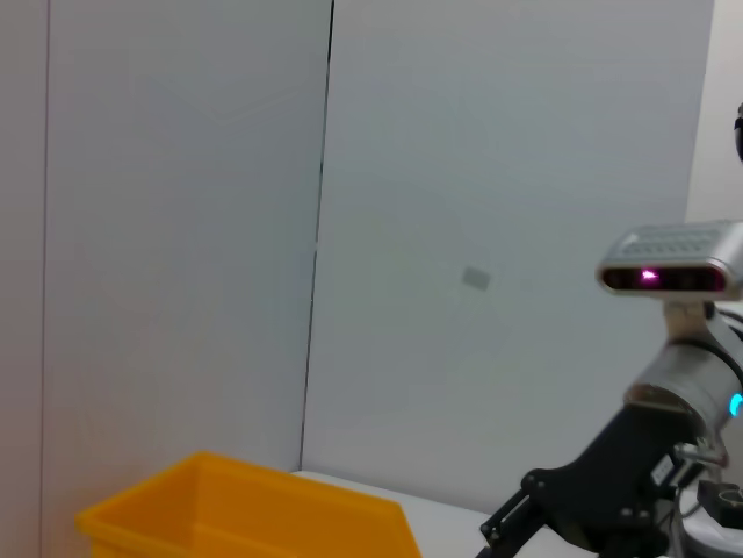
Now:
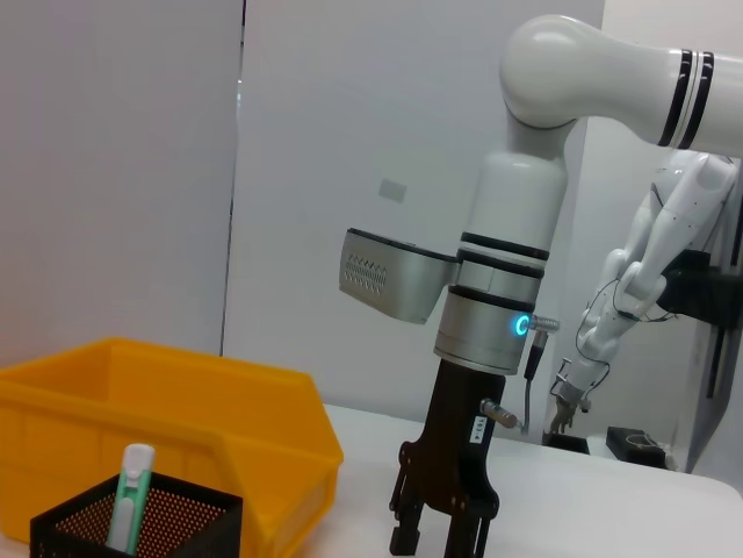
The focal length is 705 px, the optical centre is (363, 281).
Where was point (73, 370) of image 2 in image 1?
[165, 492]
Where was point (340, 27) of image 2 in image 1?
[422, 116]
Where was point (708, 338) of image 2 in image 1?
out of view
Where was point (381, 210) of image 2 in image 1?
[464, 298]
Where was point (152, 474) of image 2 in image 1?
out of view
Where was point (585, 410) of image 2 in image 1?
hidden
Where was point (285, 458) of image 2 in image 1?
out of view
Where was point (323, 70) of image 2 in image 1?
[404, 158]
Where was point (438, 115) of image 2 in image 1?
[523, 203]
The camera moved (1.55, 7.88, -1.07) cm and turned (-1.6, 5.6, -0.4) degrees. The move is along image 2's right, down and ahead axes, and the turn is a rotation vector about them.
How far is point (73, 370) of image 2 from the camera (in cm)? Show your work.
Same point in image 1: (165, 492)
Lens distortion: small
Without the rotation = (165, 492) rotated by (1.6, -5.6, 0.4) degrees = (89, 476)
Disparity in y = 476 - 370 = 106 px
Pixels from centre = 476 - 281 = 195 px
Depth = (focal length * move down - pixels from centre * move ahead) / disparity = (705 * 7.88 - 195 * (-1.07)) / 106 = (5555.4 - (-208.65)) / 106 = 5764.05 / 106 = 54.4 cm
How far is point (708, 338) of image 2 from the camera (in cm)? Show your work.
Same point in image 1: out of view, so can't triangulate
Depth by eye: about 187.9 cm
